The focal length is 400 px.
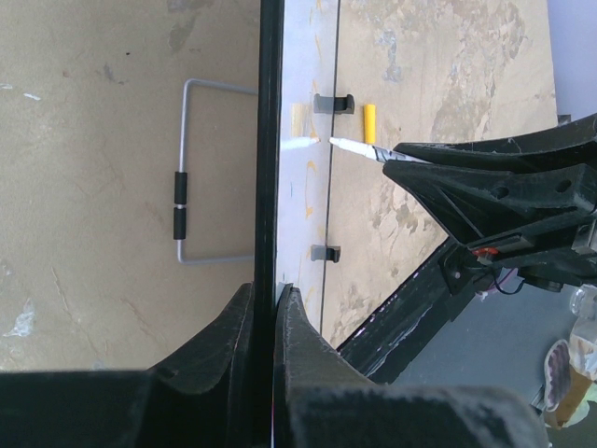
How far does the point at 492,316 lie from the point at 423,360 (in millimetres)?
183

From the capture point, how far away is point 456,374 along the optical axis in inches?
25.42

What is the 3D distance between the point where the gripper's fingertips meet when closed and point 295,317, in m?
0.042

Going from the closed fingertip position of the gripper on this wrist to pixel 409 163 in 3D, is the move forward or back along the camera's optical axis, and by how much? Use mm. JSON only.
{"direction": "forward", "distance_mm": 121}

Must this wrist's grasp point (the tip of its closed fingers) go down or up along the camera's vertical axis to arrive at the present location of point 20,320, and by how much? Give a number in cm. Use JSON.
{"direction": "down", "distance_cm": 4.4}

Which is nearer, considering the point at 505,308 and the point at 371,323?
the point at 371,323

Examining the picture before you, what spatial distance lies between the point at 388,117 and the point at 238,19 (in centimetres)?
20.5

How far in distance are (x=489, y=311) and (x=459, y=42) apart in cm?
42.5

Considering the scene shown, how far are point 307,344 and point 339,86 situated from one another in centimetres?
36.5

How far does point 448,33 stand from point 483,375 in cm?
55.8

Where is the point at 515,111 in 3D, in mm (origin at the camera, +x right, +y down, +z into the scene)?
(332, -172, 619)

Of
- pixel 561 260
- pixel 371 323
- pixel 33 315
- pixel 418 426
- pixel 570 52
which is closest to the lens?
pixel 418 426

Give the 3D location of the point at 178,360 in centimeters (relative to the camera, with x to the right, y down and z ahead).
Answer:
(-2.4, 2.7, 7.9)

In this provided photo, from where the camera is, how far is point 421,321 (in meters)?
0.562

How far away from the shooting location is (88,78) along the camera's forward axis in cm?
28.0

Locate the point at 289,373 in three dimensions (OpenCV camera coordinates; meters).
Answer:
(-0.002, 0.027, 0.071)

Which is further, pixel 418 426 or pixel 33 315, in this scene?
pixel 33 315

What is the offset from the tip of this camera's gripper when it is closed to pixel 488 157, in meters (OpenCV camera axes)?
(0.127, -0.066, 0.098)

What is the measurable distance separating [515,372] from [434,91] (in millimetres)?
589

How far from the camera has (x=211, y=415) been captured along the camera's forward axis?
1.90 inches

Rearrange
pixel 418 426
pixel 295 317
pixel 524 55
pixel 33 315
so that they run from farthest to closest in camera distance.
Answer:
pixel 524 55
pixel 33 315
pixel 295 317
pixel 418 426

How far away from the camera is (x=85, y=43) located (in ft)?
0.902

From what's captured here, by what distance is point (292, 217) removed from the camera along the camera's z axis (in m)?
0.132

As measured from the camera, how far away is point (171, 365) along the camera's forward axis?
0.076 meters

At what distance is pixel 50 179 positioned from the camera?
277 millimetres

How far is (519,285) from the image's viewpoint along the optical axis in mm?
717
